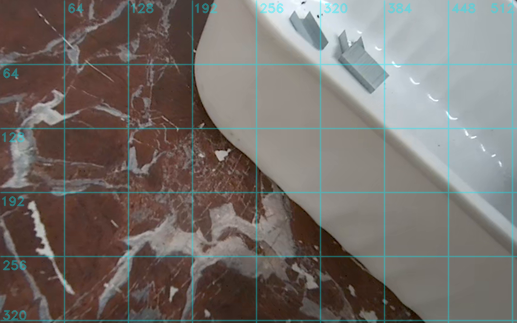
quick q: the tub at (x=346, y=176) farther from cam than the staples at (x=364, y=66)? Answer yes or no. No.
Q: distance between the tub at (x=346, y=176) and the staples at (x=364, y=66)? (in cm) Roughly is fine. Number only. 12
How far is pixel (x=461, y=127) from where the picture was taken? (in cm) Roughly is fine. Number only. 28
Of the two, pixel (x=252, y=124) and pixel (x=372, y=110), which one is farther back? pixel (x=252, y=124)
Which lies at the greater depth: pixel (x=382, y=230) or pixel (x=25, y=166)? pixel (x=382, y=230)
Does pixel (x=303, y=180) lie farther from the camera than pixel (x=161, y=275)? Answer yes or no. Yes.
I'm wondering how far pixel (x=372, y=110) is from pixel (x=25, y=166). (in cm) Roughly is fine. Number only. 11
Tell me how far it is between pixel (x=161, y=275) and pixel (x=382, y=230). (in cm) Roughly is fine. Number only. 8
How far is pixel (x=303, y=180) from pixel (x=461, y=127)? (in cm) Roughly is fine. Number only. 16
